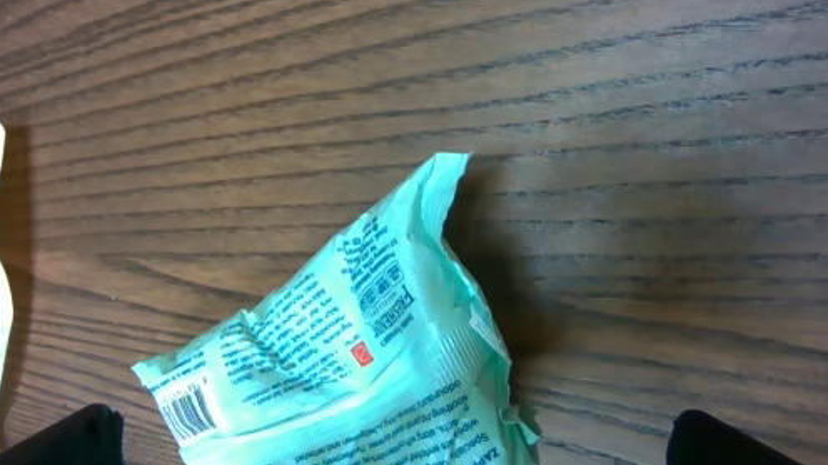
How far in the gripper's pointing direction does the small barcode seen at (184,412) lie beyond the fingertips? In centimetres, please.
3.6 cm
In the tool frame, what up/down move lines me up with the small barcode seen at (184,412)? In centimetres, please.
2.8 cm down
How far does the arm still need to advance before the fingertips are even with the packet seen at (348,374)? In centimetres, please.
2.5 cm
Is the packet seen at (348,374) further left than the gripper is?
Yes
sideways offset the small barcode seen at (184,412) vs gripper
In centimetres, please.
5.8 cm left
